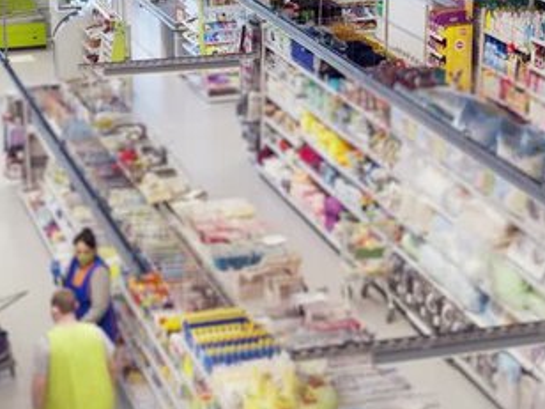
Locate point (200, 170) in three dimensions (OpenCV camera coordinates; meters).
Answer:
(-0.77, -0.36, 15.82)

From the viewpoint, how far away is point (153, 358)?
32.0 feet

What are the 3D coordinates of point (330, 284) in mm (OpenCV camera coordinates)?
(489, 678, 12536)

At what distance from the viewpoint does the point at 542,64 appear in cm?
1518

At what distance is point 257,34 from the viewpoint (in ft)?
50.1

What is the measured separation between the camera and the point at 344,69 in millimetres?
12744

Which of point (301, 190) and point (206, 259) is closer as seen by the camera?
point (206, 259)

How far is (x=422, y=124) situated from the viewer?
37.5 ft

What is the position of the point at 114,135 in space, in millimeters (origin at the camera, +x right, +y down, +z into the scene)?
(-1324, -577, 12309)

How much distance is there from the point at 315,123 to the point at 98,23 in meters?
6.67

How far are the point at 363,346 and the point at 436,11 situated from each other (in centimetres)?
979

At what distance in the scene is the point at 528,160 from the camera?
10454 mm

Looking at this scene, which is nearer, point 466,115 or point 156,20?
point 466,115

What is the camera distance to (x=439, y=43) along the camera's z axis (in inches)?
662

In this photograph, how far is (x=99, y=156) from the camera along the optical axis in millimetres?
11984

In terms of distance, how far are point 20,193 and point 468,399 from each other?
5.96m

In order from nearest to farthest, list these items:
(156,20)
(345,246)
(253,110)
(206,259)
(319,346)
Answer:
1. (319,346)
2. (206,259)
3. (345,246)
4. (253,110)
5. (156,20)

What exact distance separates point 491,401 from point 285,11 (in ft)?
20.1

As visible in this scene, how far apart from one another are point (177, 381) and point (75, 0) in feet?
40.4

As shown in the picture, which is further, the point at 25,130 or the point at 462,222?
the point at 25,130

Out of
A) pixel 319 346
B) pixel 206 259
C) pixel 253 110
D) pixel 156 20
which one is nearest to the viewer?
pixel 319 346

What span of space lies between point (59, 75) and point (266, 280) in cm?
975

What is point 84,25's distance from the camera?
1964 centimetres
